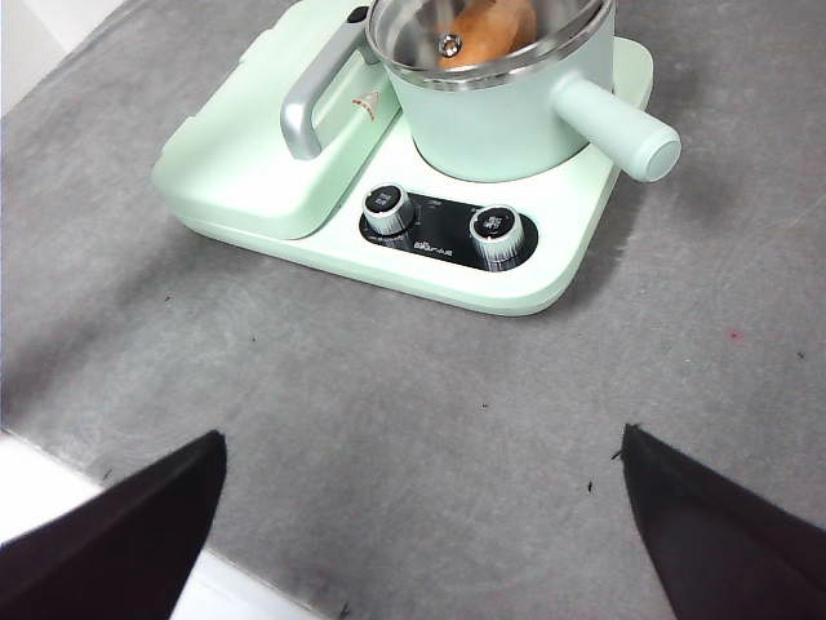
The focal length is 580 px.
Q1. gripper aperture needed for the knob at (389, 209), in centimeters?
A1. Close to 3.4cm.

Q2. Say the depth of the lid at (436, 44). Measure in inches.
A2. About 16.0in.

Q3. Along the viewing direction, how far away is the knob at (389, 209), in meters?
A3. Its depth is about 0.407m.

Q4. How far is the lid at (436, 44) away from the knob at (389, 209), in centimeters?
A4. 12.0cm or so.

